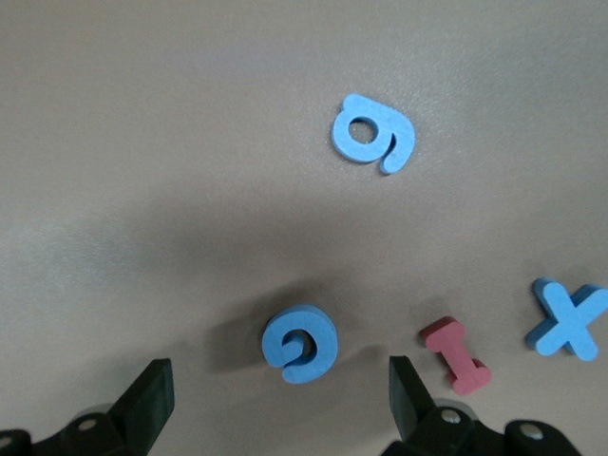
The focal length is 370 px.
[request] Does the thick blue g-shaped letter at (x=393, y=142) lie on the left-hand or right-hand side of the gripper?
[reply] Right, I think.
[request] Could you estimate how far the thick blue g-shaped letter at (x=393, y=142) is from the camera in centimeters?
[reply] Approximately 14.7 cm.
[request] To point directly at the thick blue g-shaped letter at (x=393, y=142), which way does the arm need to shift in the wrist camera view, upward or downward?
[reply] The answer is up.
